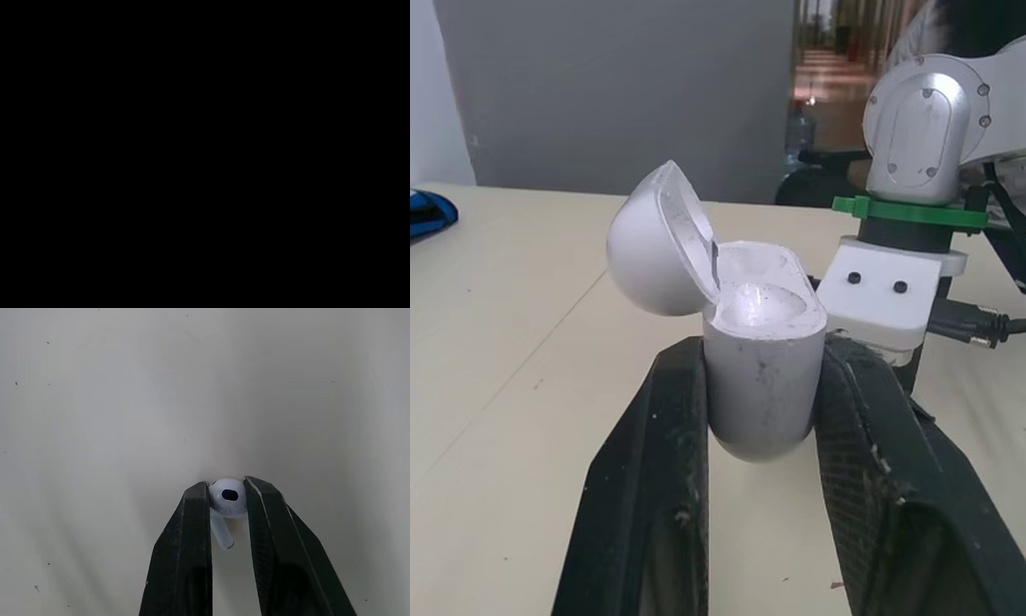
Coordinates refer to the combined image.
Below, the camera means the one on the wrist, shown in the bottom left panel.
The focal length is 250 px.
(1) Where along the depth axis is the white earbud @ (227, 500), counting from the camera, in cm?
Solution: I'd estimate 9.6cm.
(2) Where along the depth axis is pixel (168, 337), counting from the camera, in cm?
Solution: I'd estimate 9.0cm.
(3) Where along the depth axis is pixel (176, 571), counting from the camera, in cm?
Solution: I'd estimate 6.0cm.
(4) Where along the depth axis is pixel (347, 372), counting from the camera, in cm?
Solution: I'd estimate 8.9cm.
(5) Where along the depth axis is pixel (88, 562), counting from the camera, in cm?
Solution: I'd estimate 11.8cm.
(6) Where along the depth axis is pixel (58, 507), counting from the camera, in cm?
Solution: I'd estimate 11.1cm.
